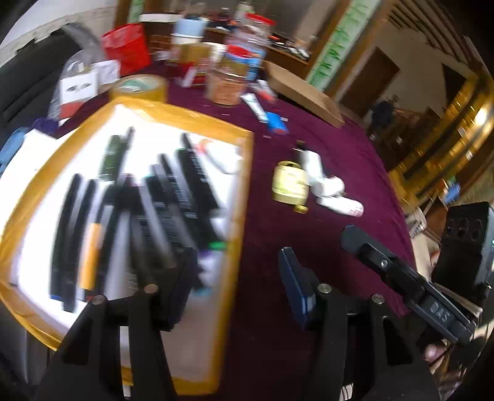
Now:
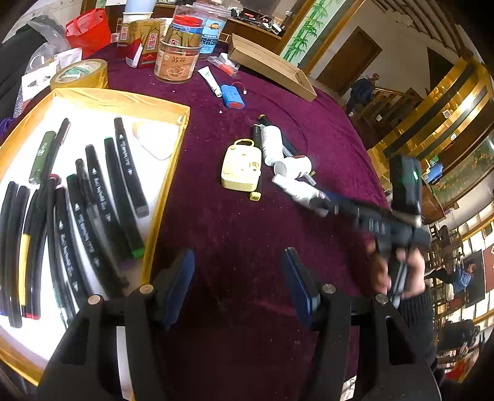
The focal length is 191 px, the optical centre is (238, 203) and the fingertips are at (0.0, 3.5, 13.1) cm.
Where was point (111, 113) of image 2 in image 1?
[175, 128]
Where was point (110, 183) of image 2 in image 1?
[188, 187]
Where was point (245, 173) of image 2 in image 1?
[295, 189]
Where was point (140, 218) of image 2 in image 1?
[213, 218]
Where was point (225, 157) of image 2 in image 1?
[274, 175]
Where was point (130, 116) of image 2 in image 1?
[194, 133]
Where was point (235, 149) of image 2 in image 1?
[283, 169]
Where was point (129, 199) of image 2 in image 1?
[204, 202]
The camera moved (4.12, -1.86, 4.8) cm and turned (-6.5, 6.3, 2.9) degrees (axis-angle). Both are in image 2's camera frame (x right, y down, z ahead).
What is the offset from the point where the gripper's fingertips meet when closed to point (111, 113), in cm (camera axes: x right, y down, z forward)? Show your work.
Match in image 1: (175, 128)
Lens distortion: too large to triangulate
Depth by eye ≈ 19.7 cm
Right of the camera ≈ -17.4 cm
Down from the camera ≈ -12.3 cm
From the fingertips = (right, down, depth) − fingertips = (-17.4, -12.3, 19.7) − (0.0, 3.5, 13.1) = (-17.4, -15.8, 6.6) cm
Between the fingers? no
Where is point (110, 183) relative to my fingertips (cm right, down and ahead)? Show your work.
Match in image 1: (188, 187)
Lens distortion: too large to triangulate
Depth by eye ≈ 15.7 cm
Right of the camera ≈ -12.7 cm
Down from the camera ≈ -2.0 cm
From the fingertips = (right, down, depth) − fingertips = (-12.7, -2.0, 15.7) − (0.0, 3.5, 13.1) = (-12.7, -5.5, 2.6) cm
Between the fingers? no
